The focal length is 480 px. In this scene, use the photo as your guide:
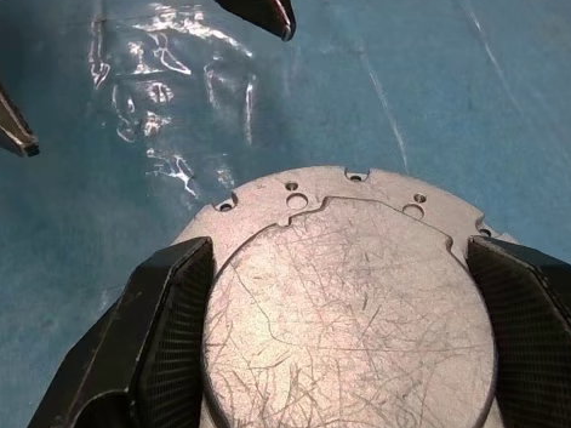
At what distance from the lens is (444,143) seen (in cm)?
16.6

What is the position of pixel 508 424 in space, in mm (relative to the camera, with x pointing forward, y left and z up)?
(79, -37, -35)

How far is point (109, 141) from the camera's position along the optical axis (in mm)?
157

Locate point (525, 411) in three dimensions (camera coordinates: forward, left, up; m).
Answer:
(0.076, -0.038, -0.032)

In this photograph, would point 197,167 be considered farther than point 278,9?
Yes

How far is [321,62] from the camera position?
186 mm

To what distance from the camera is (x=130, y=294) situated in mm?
77

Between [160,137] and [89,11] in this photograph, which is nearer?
[160,137]

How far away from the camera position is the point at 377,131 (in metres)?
0.17

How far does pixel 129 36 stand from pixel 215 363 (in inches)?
6.00

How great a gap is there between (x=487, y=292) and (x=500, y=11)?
175 mm

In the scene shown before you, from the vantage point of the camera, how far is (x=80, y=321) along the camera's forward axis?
0.12m

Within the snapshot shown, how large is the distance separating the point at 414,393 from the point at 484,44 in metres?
0.17

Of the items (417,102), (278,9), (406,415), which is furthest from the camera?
(417,102)

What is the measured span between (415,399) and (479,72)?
155mm

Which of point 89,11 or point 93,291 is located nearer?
point 93,291

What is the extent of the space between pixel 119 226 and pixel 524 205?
4.98 inches

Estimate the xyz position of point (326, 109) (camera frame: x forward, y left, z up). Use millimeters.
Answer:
(172, -15, 38)

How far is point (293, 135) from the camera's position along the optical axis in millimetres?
164

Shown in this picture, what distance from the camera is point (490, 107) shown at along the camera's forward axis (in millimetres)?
178

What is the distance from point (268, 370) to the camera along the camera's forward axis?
0.08 metres

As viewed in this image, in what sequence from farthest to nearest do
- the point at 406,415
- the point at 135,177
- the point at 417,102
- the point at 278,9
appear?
the point at 417,102 → the point at 135,177 → the point at 278,9 → the point at 406,415

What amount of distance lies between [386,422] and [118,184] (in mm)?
109
